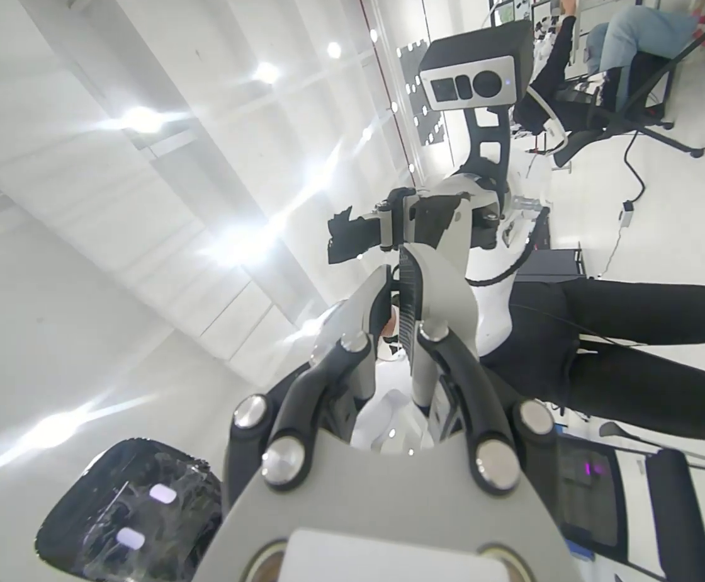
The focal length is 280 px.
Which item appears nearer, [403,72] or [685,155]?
[685,155]

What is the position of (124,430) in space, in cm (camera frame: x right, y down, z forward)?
(-227.5, 138.6, 342.7)

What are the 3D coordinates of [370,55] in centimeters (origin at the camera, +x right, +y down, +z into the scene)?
(37.8, -488.0, 531.0)

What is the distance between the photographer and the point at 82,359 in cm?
314.7

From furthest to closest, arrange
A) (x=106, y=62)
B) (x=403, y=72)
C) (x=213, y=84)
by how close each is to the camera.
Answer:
(x=403, y=72), (x=213, y=84), (x=106, y=62)

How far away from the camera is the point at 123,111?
309.2 centimetres

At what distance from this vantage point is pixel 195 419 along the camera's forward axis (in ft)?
12.83

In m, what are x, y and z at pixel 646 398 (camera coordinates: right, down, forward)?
(0.620, 0.226, 0.531)

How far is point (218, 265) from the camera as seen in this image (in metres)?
3.72

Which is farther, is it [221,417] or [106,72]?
[221,417]

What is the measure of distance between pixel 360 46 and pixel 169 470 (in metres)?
6.94

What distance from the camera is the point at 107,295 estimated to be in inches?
126.26

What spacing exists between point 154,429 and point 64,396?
0.90 metres

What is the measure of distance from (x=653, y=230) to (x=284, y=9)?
5.51 meters

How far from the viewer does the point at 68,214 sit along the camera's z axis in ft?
9.33

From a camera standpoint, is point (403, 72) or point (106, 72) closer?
point (106, 72)

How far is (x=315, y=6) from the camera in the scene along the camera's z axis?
14.381 feet

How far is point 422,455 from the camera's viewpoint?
6.3 cm

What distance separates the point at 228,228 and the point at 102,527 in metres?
3.81

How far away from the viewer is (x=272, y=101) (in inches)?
157.77

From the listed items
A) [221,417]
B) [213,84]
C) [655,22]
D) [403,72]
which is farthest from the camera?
[403,72]

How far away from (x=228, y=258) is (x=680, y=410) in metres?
4.00

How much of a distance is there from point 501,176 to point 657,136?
2075 mm
